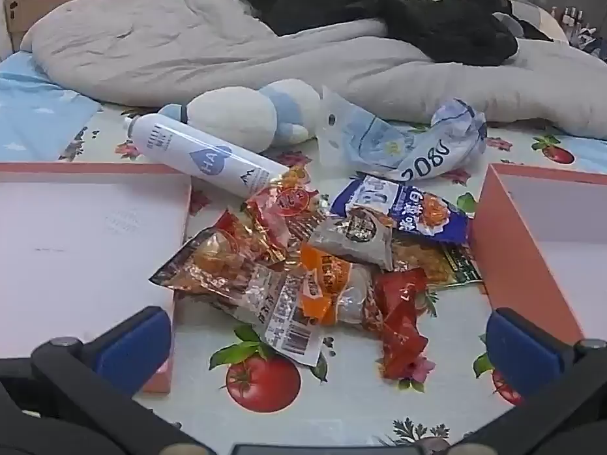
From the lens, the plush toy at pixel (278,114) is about 28 inches away.
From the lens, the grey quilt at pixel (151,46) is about 39 inches away.
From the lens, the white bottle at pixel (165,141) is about 23 inches away.
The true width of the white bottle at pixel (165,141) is 2 inches.
